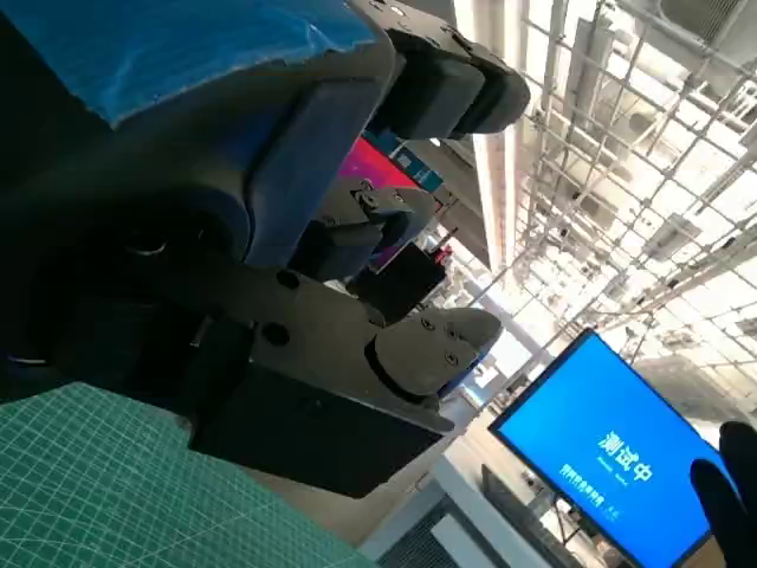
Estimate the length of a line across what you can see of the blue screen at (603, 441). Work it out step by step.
Actual size ~ 48.8 cm
Endpoints: (537, 377), (704, 539)
Size in the image = sqrt((704 - 537)**2 + (539 - 377)**2) = 233 px
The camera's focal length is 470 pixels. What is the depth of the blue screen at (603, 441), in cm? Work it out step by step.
Distance = focal length * actual size / size in the image = 470 * 48.8 / 233 = 98.4 cm
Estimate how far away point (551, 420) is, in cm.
105.0
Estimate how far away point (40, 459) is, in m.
0.292
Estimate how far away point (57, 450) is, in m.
0.307
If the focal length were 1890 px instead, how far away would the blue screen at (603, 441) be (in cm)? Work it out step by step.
Distance = focal length * actual size / size in the image = 1890 * 48.8 / 233 = 395.8 cm
